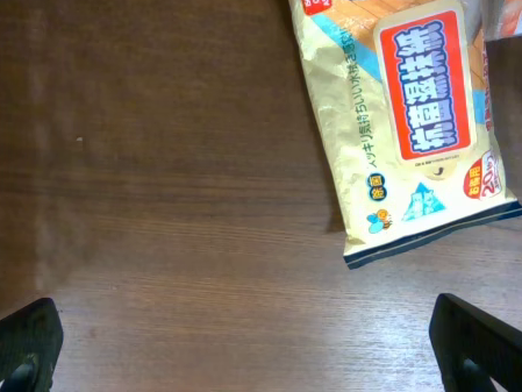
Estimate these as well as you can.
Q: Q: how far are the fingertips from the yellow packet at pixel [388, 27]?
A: The distance from the fingertips to the yellow packet at pixel [388, 27] is 20.8 centimeters.
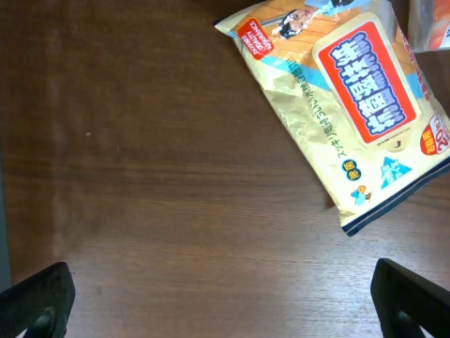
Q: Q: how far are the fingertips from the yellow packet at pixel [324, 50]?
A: The distance from the fingertips to the yellow packet at pixel [324, 50] is 20.1 centimeters.
